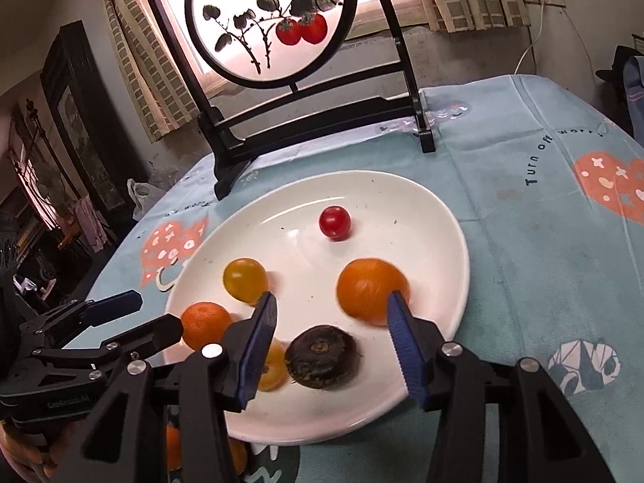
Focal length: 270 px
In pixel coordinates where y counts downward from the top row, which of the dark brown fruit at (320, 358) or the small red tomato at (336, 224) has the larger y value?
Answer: The dark brown fruit.
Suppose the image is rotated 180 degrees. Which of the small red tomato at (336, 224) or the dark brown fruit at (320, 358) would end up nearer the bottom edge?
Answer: The small red tomato.
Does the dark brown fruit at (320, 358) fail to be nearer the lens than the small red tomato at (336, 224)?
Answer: No.
